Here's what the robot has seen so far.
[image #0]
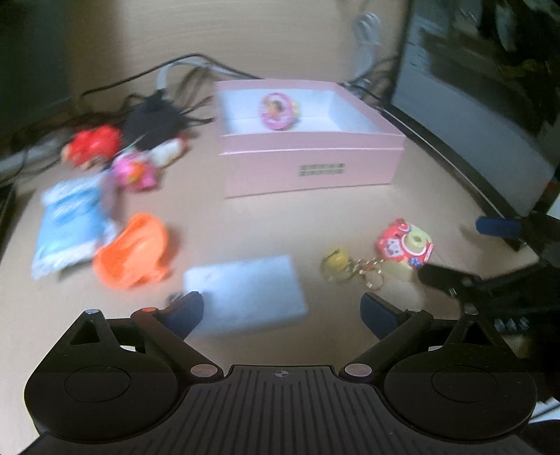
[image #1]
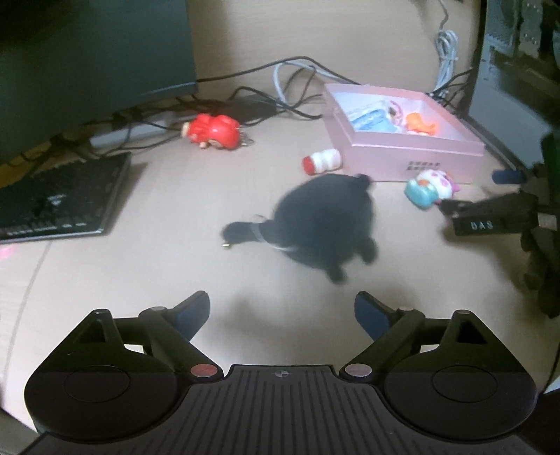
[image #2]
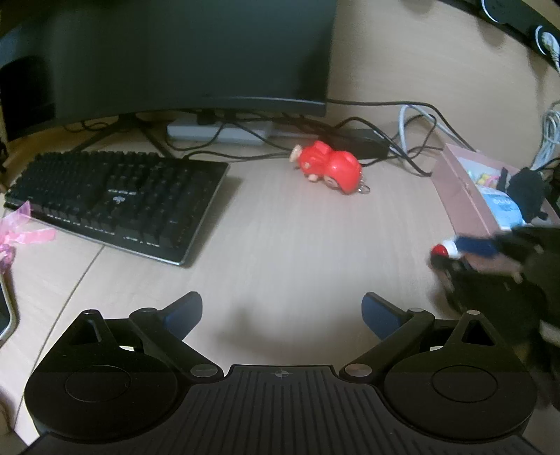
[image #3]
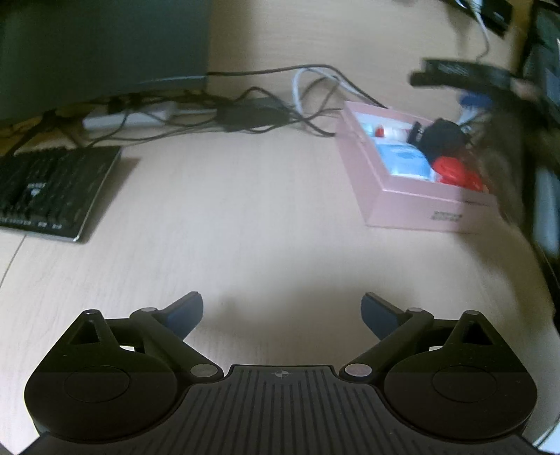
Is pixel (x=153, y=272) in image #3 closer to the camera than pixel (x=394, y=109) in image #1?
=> Yes.
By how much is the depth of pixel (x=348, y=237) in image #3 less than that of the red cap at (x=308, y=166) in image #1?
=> 4.7 centimeters.
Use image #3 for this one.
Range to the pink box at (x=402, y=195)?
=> 22.8 centimeters.
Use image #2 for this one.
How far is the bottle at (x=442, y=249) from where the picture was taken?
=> 22.1 centimeters.
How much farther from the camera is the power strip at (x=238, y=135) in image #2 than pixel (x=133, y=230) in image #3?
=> 16.2 centimeters.
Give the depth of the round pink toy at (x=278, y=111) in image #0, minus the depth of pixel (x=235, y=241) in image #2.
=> 7.6 centimeters.
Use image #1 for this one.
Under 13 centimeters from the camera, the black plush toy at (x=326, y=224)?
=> No.
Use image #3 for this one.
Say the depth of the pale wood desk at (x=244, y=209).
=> 25.7 centimeters.
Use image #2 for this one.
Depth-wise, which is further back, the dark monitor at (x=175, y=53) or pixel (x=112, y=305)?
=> The dark monitor at (x=175, y=53).
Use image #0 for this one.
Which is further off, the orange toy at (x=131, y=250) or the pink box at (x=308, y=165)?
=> The pink box.
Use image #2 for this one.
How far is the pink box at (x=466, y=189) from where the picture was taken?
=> 25.3 centimeters.
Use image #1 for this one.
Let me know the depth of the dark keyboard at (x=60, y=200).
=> 25.0 centimeters.
